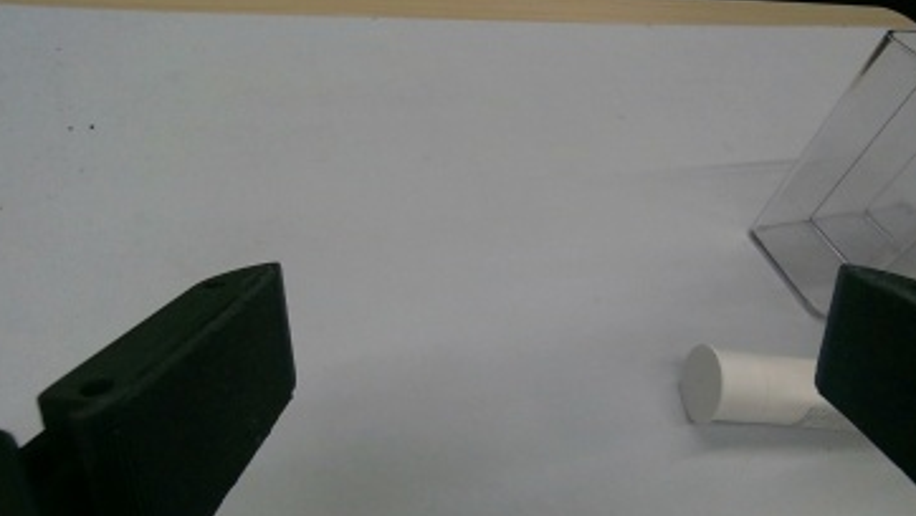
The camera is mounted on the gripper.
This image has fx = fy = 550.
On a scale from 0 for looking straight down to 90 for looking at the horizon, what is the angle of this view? Around 42°.
